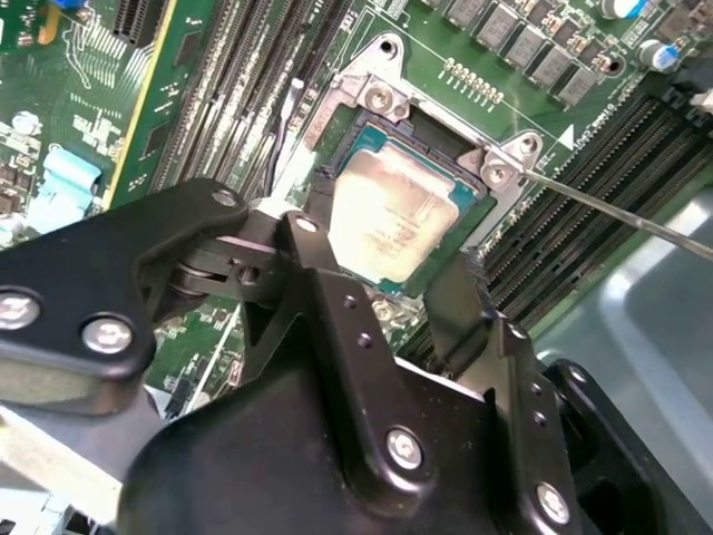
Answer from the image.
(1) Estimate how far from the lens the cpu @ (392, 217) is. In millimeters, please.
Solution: Estimated at 155 mm.
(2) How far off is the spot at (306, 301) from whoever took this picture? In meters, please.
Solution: Its depth is about 0.087 m.
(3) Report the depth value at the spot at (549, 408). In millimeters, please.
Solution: 89 mm.
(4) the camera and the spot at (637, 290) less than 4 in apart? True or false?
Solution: false
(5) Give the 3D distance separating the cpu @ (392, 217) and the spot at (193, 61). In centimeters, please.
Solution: About 7.9 cm.
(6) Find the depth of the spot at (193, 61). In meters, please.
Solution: 0.131 m from the camera.
